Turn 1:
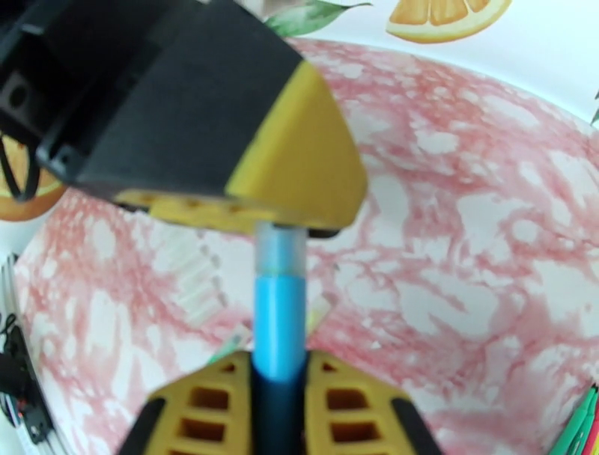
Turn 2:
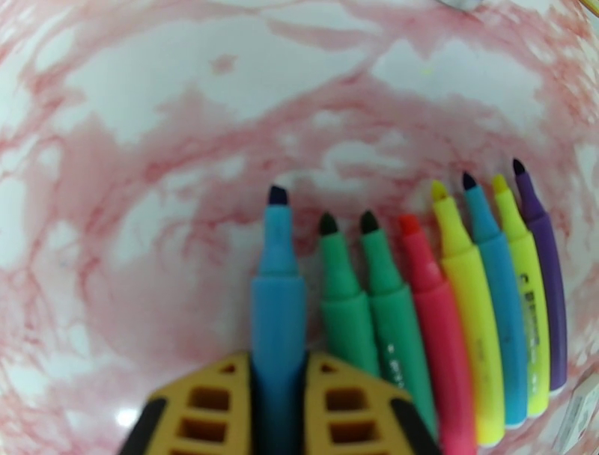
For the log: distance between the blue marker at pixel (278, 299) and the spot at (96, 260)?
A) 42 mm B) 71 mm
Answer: B)
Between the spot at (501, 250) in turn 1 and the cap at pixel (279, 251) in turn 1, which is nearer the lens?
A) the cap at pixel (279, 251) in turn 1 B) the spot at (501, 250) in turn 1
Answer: A)
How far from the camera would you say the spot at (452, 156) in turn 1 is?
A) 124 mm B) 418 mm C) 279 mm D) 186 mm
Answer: C)
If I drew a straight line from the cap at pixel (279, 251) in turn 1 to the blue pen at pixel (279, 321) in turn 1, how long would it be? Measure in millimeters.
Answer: 18 mm
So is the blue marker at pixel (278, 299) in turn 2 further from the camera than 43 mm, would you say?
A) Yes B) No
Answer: A)
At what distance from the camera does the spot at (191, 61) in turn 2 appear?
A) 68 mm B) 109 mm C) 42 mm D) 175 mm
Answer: B)
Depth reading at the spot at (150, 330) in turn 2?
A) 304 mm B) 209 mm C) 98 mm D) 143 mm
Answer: C)
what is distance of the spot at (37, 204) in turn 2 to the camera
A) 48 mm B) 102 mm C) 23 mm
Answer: B)
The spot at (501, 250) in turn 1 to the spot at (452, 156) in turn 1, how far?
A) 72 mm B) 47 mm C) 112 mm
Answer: C)
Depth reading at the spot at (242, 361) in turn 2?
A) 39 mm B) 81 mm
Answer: B)
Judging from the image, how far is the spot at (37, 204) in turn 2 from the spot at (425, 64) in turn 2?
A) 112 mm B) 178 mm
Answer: B)
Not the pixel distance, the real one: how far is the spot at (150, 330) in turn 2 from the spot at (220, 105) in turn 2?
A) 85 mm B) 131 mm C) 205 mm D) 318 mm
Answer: A)
